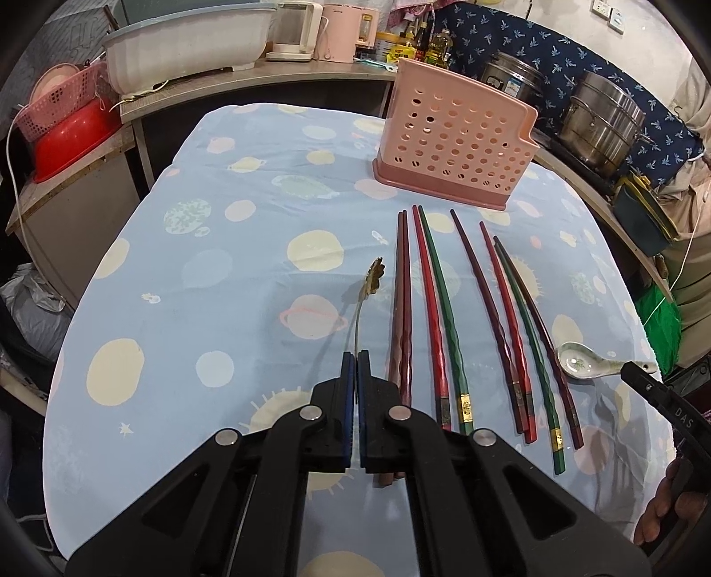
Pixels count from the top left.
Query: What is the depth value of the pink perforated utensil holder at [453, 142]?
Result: 248 mm.
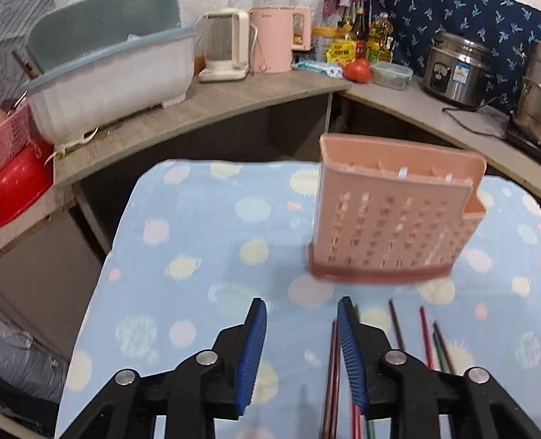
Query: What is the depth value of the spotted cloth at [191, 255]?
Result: 336 mm.
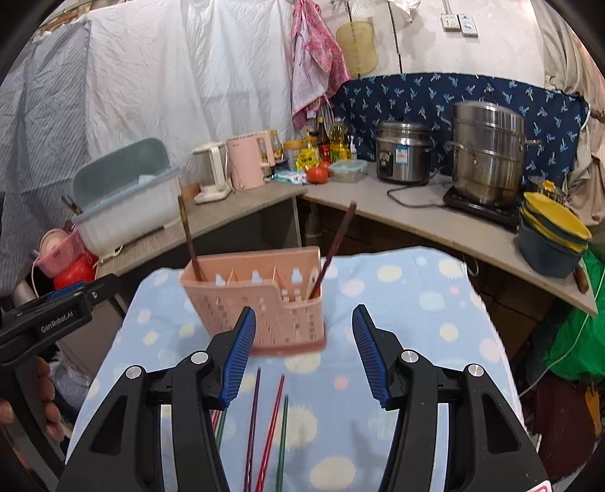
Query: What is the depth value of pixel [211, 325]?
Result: 314 mm.
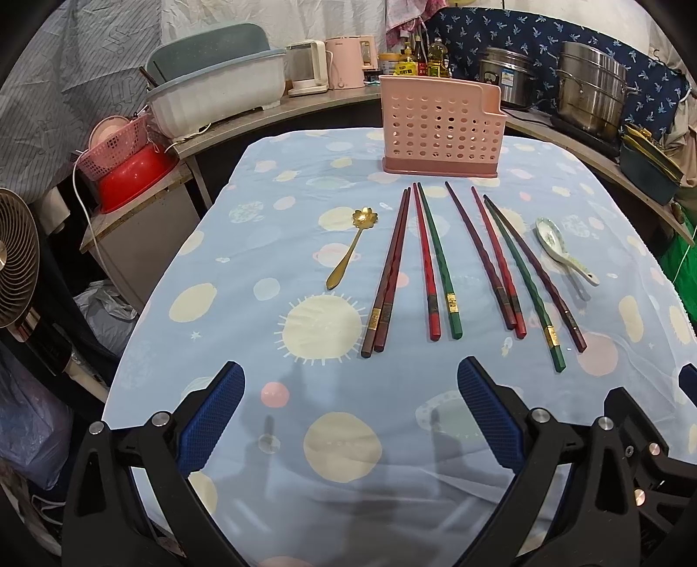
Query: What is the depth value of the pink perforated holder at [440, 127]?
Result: 308 mm.
